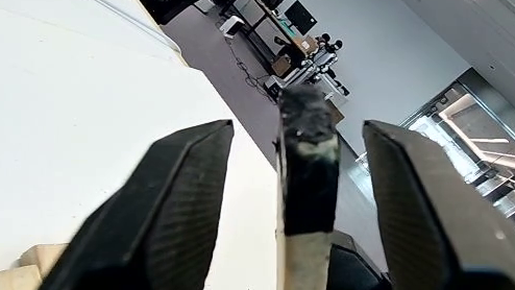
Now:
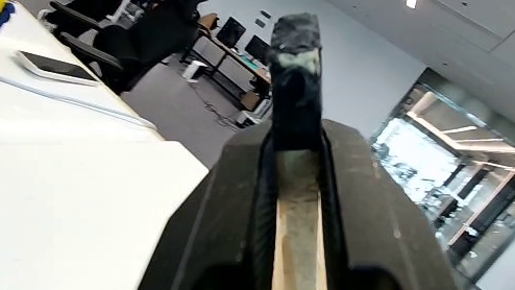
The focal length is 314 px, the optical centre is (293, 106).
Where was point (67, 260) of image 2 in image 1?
[50, 144]
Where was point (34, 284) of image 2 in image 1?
[3, 157]
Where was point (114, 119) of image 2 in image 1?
[139, 30]
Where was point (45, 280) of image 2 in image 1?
[17, 156]
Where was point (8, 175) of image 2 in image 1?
[6, 42]
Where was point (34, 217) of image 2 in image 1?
[24, 91]
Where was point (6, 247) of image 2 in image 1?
out of view
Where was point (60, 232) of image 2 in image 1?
[51, 114]
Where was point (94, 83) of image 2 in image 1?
out of view
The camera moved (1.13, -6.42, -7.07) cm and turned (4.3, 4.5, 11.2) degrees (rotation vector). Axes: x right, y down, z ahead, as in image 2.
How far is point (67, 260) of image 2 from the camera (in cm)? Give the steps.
Same point in image 1: (50, 144)
Lens distortion: small
Without the rotation = (50, 144) rotated by (-4.3, -4.5, -11.2) degrees = (19, 225)
Parallax in x = 19 - 67 = -48 px
Pixels from centre = 19 - 293 = -274 px
Depth = (focal length * move right - pixels from centre * move ahead) / parallax = (314 * 1.13 - (-274) * (-7.07)) / (-48) = (354.82 - 1937.18) / (-48) = -1582.36 / (-48) = 33.0 cm
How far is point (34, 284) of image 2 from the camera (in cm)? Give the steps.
Same point in image 1: (3, 157)
Lens distortion: small
Without the rotation = (3, 157) rotated by (-4.3, -4.5, -11.2) degrees = (-34, 251)
Parallax in x = -34 - 34 = -68 px
Pixels from centre = -34 - 293 = -327 px
Depth = (focal length * move right - pixels from centre * move ahead) / parallax = (314 * 1.13 - (-327) * (-7.07)) / (-68) = (354.82 - 2311.89) / (-68) = -1957.07 / (-68) = 28.8 cm
